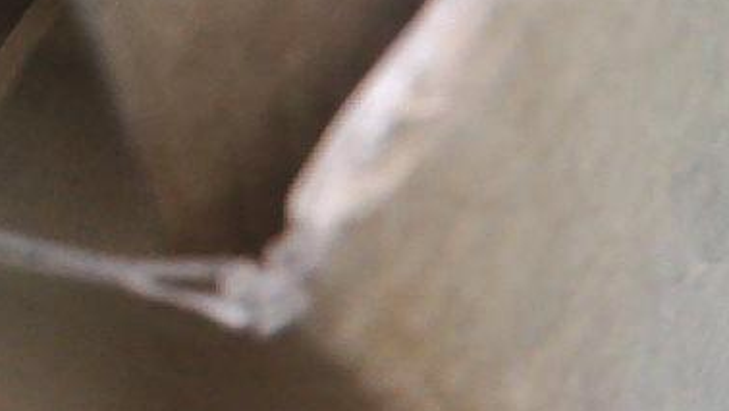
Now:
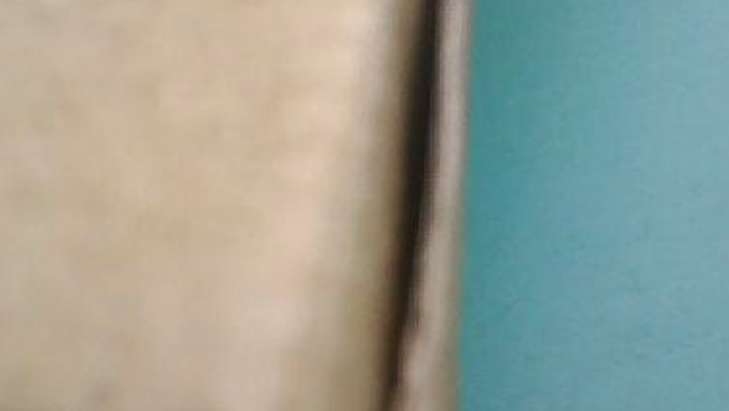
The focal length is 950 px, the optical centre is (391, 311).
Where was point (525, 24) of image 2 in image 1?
out of view
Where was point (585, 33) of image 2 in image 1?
out of view
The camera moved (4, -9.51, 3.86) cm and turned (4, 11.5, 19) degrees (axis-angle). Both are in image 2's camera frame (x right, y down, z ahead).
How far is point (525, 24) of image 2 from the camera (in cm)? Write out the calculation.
Same point in image 1: out of view, so can't triangulate
Depth ~ 32.8 cm
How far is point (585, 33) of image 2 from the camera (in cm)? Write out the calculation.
Same point in image 1: out of view, so can't triangulate
Depth ~ 32.1 cm
